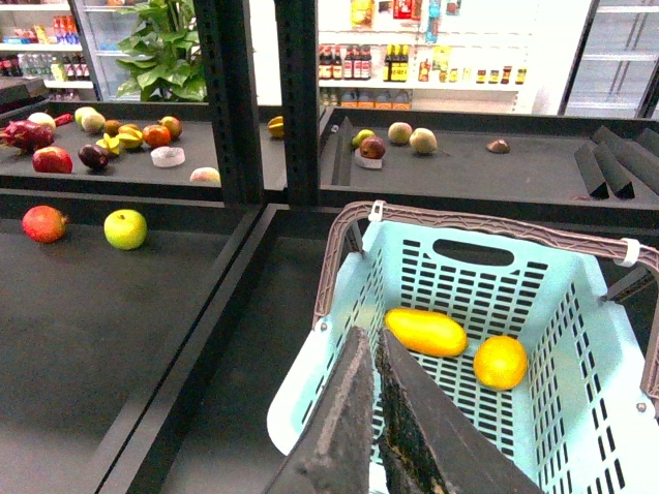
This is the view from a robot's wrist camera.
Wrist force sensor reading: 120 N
[request] Is it the surface at 369,250 or the surface at 143,148 that's farther from the camera?
[reply] surface at 143,148
[request] Would you say the surface at 639,161 lies more than 70 cm from where the camera is?
[reply] yes
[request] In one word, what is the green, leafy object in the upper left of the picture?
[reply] Plant
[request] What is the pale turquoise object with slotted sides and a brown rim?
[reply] It is a shopping basket.
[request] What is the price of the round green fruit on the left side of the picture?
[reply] The photo cannot tell.
[request] Which of the basket at 578,341 and the mango at 425,333 is at the greater distance from the camera?
[reply] mango
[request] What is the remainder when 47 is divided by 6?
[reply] The remainder is 5.
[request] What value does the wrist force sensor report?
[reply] 120 N
[request] Estimate the distance from the camera to the surface at 186,163. Give it in centimeters. Number only.
[reply] 128
